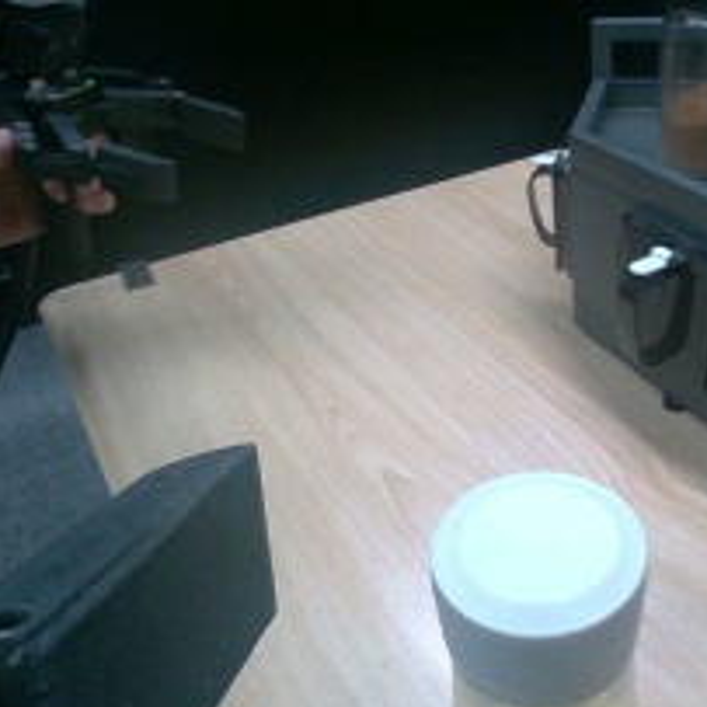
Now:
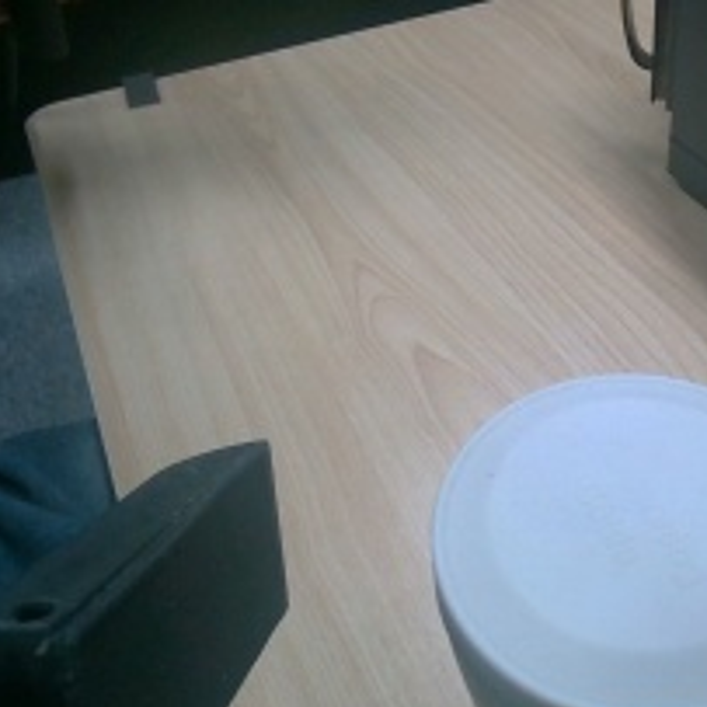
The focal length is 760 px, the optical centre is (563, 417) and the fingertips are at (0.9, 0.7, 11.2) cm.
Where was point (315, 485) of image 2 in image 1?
[313, 580]
